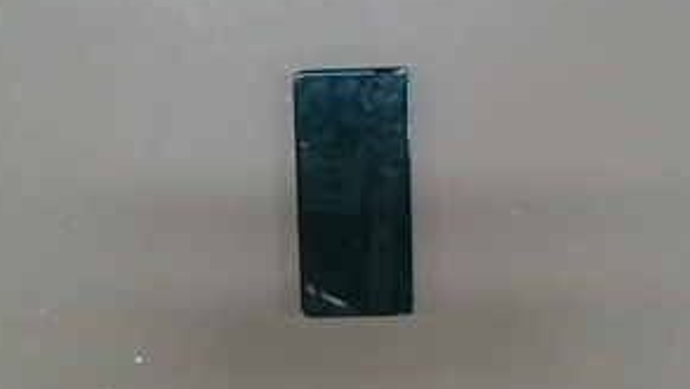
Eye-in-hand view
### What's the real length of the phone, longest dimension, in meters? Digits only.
0.157

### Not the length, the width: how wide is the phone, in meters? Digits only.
0.071

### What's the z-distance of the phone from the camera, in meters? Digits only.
0.575

